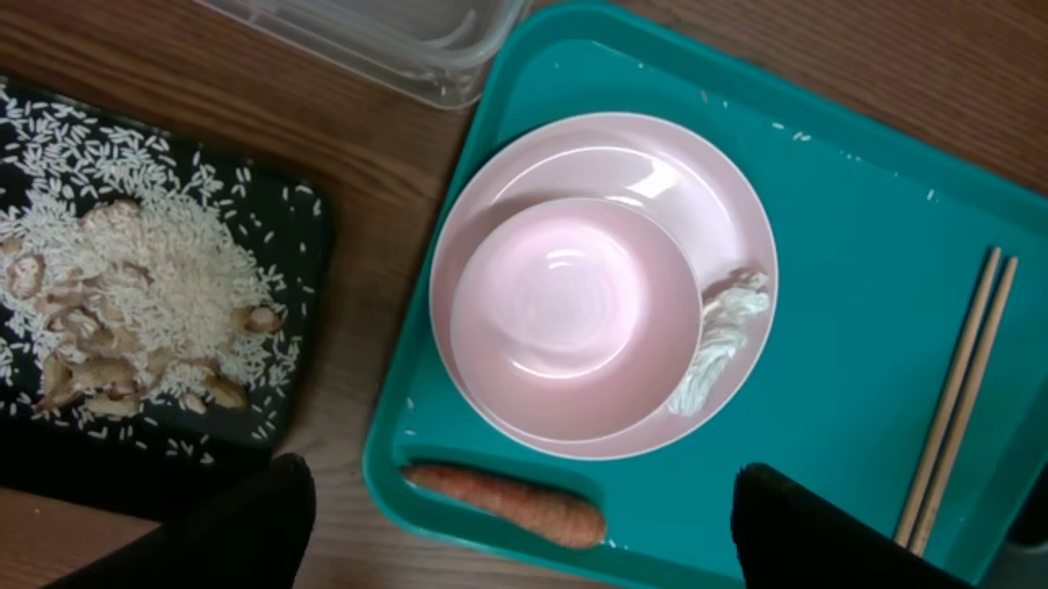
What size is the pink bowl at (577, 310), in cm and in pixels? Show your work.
Physical size ~ 12.3 cm
Edges: (452, 312), (699, 327)
Size in the image = sqrt((699 - 452)**2 + (327 - 312)**2) = 247 px
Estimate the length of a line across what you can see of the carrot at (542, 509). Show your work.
Physical size ~ 10.6 cm
Edges: (435, 465), (603, 535)
Size in the image = sqrt((603 - 435)**2 + (535 - 465)**2) = 182 px
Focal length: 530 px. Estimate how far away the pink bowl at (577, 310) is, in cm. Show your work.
Distance = focal length * physical size / size in the image = 530 * 12.3 / 247 = 26.4 cm
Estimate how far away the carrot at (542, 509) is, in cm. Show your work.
Distance = focal length * physical size / size in the image = 530 * 10.6 / 182 = 30.9 cm
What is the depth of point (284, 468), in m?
0.09
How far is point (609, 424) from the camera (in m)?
0.28
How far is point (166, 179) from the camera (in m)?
0.26
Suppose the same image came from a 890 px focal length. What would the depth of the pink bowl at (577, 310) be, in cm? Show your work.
Distance = focal length * physical size / size in the image = 890 * 12.3 / 247 = 44.3 cm
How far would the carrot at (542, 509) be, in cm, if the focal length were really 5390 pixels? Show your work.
Distance = focal length * physical size / size in the image = 5390 * 10.6 / 182 = 313.9 cm
